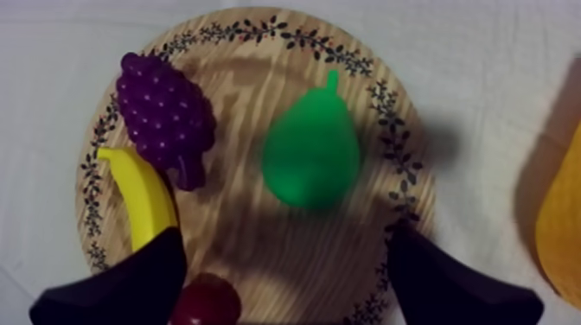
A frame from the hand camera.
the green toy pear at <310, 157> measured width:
2.6 inches
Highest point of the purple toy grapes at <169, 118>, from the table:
2.1 inches
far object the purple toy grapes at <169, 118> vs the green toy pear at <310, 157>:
the purple toy grapes
